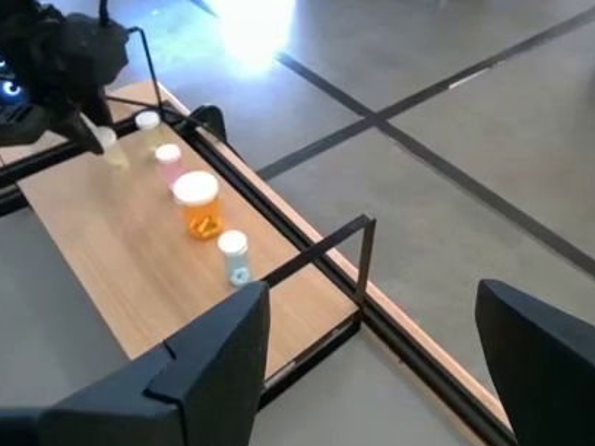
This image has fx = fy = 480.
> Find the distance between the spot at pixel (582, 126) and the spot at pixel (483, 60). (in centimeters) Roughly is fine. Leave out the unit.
67
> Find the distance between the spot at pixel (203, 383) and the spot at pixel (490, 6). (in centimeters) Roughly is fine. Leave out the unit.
345
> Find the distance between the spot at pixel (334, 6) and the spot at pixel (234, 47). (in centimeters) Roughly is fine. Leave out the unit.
77
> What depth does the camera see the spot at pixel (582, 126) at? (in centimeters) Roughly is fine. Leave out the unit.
209
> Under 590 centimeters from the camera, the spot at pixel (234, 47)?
yes
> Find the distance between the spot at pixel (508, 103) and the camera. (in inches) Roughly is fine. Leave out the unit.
88
